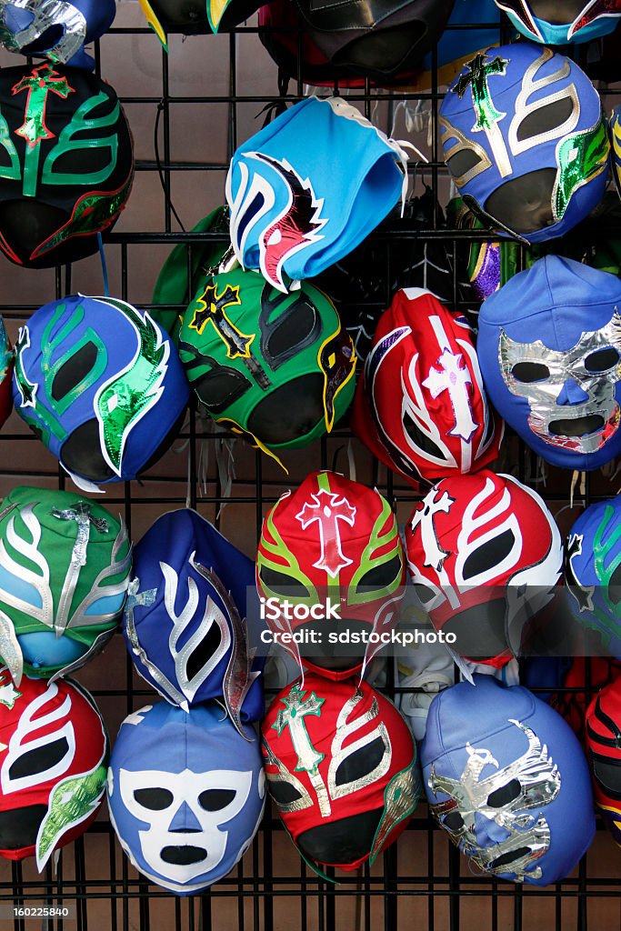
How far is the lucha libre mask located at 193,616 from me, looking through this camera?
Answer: 5.6 feet
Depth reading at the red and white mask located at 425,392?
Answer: 5.5 feet
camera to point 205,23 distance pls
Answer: 5.4 feet
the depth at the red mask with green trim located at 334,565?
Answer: 5.4 feet
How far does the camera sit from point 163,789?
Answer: 5.5 feet
